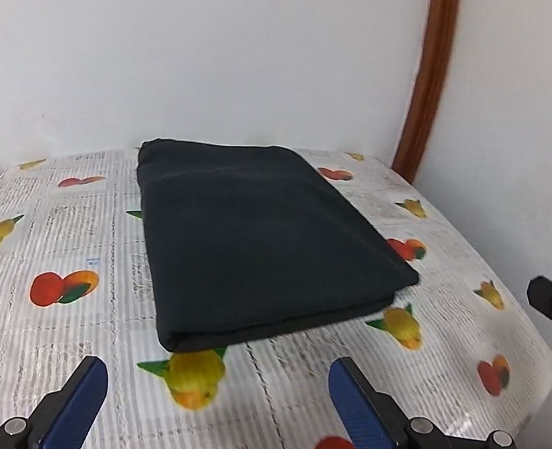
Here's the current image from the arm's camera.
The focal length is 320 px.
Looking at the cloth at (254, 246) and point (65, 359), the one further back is the cloth at (254, 246).
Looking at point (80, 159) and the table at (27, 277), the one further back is point (80, 159).
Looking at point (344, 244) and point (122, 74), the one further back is point (122, 74).
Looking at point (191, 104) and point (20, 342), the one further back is point (191, 104).
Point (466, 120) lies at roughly 26.9 inches from the camera.
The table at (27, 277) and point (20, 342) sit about 3.8 inches from each other.
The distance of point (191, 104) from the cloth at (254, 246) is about 15.2 inches.
